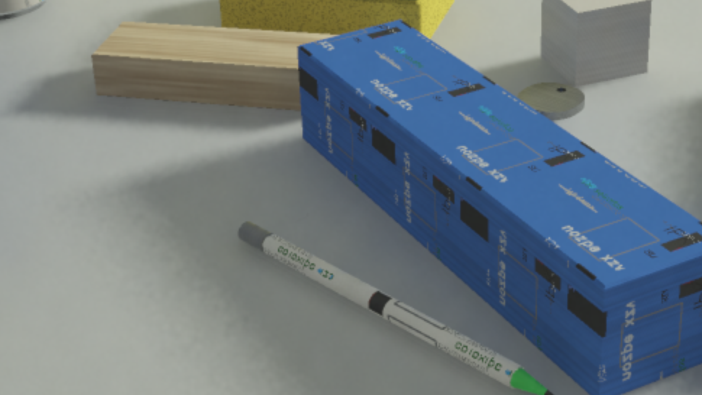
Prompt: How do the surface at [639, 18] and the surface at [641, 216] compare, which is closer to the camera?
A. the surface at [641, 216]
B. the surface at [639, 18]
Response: A. the surface at [641, 216]

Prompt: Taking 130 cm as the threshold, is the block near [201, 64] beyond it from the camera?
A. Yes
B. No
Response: B. No

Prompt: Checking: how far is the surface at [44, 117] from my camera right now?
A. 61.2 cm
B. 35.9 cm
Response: A. 61.2 cm

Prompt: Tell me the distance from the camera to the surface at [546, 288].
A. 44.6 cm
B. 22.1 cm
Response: A. 44.6 cm

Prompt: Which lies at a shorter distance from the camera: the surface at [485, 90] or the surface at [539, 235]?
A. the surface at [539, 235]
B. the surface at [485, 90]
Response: A. the surface at [539, 235]

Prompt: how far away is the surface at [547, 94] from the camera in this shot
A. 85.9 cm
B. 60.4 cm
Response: B. 60.4 cm

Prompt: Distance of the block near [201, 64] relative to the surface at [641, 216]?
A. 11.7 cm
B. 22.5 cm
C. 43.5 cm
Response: B. 22.5 cm

